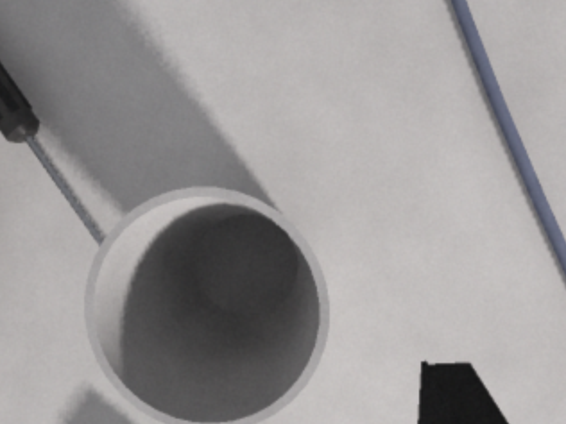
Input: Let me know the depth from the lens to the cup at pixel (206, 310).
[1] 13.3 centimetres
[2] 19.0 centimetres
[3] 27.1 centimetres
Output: 3
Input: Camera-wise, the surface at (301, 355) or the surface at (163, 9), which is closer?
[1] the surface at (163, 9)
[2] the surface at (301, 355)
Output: 2
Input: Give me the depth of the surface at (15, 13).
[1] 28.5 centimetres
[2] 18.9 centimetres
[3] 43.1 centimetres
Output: 1
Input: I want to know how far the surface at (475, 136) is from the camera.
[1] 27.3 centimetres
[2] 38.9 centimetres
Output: 1
